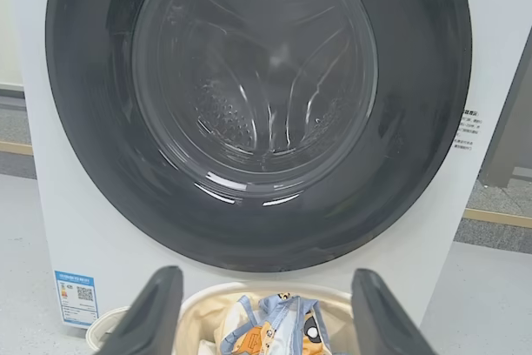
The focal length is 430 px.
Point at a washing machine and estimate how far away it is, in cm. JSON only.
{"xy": [269, 70], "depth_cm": 54.0}
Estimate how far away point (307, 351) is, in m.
0.579
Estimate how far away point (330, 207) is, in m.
0.562
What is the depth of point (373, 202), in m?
0.544
